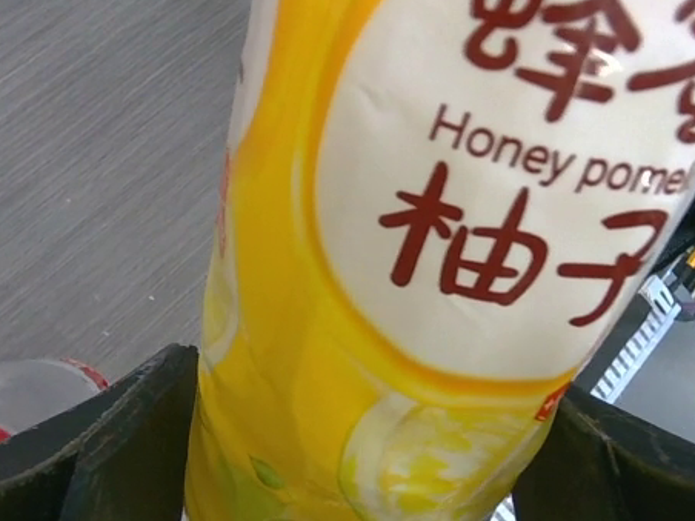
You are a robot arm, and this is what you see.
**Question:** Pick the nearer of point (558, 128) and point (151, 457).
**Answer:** point (558, 128)

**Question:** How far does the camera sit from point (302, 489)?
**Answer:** approximately 10.0 cm

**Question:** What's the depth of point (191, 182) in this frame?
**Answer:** approximately 40.2 cm

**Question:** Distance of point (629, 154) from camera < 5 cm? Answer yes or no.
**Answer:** no

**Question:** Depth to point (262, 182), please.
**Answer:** approximately 8.1 cm

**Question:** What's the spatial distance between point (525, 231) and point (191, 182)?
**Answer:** approximately 35.9 cm

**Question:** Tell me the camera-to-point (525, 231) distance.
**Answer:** approximately 6.8 cm

